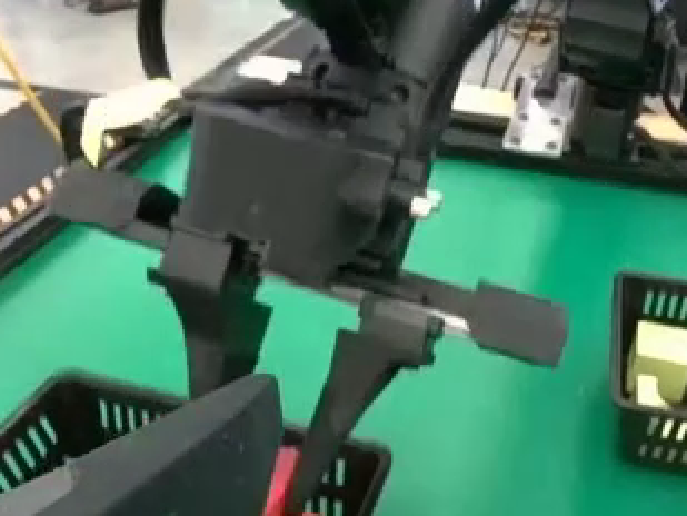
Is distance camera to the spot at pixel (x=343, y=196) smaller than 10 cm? no
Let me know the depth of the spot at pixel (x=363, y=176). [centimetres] 22.8
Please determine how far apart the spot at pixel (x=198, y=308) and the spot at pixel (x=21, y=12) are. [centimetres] 416.7
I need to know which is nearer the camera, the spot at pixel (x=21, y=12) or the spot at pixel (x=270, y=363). spot at pixel (x=270, y=363)
